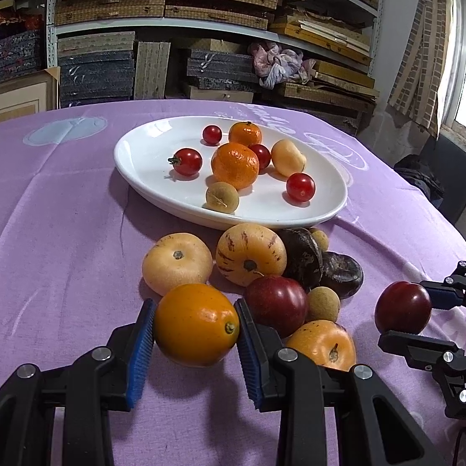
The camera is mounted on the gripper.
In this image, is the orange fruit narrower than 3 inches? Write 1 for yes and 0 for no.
1

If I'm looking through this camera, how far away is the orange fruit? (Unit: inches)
around 4 inches

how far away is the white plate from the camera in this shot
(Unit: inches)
around 11 inches

